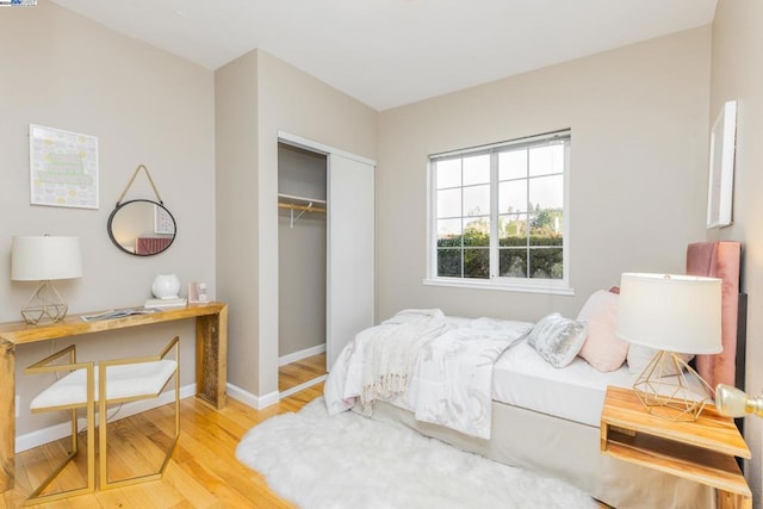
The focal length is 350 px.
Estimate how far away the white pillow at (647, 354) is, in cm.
177.9
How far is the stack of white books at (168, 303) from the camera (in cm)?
254.9
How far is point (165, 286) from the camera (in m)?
2.619
